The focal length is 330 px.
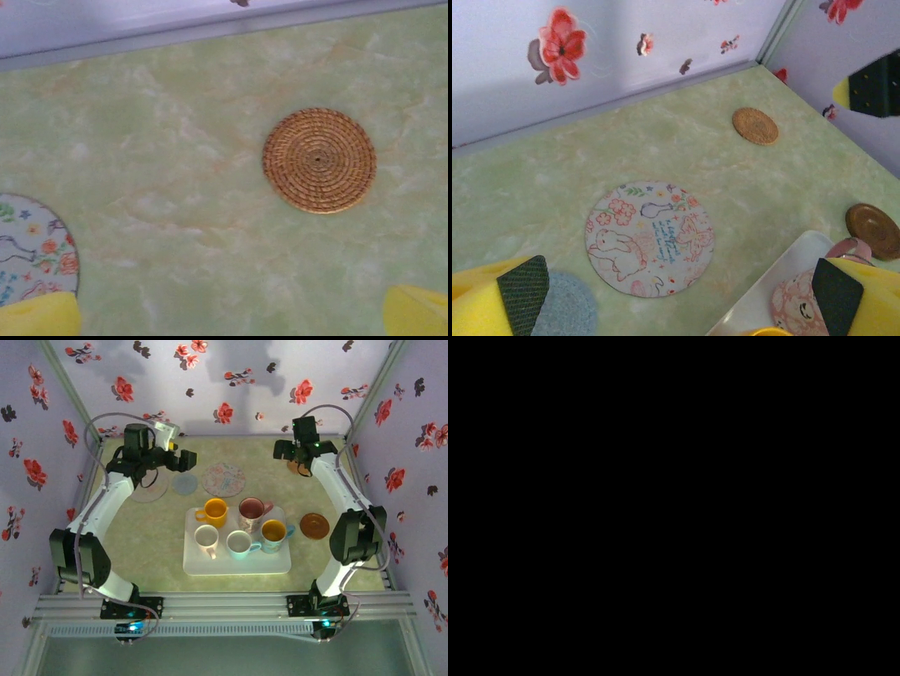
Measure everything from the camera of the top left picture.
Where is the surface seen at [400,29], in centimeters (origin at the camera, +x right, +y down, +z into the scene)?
(19.5, -15.3, 36.0)

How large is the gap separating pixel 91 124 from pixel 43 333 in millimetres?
307

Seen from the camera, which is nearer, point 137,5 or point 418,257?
point 418,257

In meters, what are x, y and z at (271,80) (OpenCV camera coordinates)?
(0.052, -0.093, 0.352)

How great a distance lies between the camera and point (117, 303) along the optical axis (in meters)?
0.292

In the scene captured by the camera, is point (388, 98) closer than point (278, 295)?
No

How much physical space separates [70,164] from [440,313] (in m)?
0.342

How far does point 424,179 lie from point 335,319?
15.4cm

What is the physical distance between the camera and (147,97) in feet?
1.174

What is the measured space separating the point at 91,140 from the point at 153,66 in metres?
0.107

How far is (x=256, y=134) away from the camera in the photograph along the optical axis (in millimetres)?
334

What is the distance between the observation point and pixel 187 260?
0.983ft

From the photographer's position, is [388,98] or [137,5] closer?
[388,98]

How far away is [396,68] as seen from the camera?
0.345 meters

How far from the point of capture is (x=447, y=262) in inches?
11.07

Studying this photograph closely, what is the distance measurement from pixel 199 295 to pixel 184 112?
0.185 metres

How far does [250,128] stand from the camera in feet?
1.104

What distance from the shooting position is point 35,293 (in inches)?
11.76

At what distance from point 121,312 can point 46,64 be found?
291mm

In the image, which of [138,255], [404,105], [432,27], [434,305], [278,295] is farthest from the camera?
[432,27]

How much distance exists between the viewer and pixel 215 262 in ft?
0.974

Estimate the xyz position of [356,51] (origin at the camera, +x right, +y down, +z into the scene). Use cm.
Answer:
(14.4, -12.7, 35.6)

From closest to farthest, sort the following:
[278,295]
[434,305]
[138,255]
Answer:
[434,305], [278,295], [138,255]
